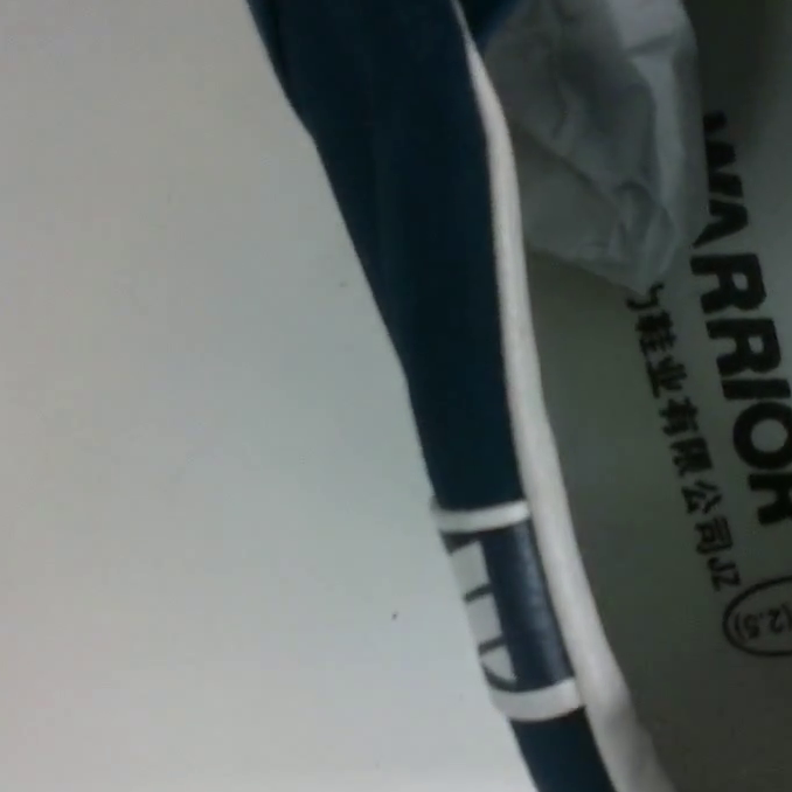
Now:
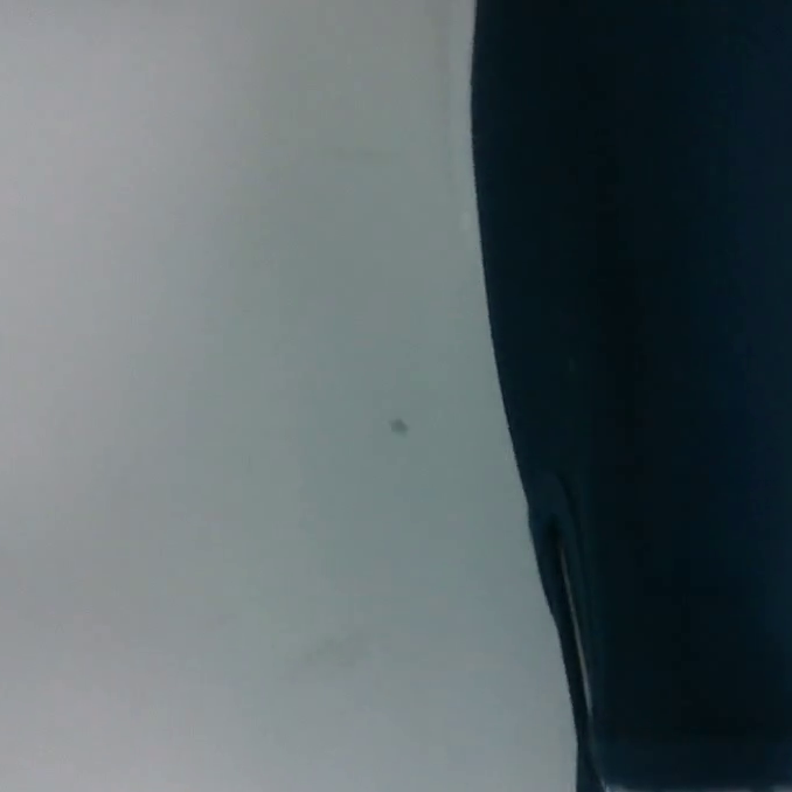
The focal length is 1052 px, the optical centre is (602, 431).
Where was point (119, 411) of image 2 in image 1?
out of view
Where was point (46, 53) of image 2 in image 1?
out of view
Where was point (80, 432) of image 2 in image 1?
out of view
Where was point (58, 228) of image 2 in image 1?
out of view
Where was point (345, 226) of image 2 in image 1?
out of view
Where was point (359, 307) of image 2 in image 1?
out of view
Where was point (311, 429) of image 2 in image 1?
out of view
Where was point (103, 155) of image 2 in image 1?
out of view
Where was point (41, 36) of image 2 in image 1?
out of view
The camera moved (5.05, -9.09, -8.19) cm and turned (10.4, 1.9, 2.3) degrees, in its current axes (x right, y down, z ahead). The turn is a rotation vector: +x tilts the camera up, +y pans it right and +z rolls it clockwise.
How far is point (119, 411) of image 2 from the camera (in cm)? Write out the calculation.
Same point in image 1: out of view, so can't triangulate
Depth by eye ≈ 22.7 cm
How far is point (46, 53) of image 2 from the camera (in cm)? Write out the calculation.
Same point in image 1: out of view, so can't triangulate
Depth by eye ≈ 22.2 cm
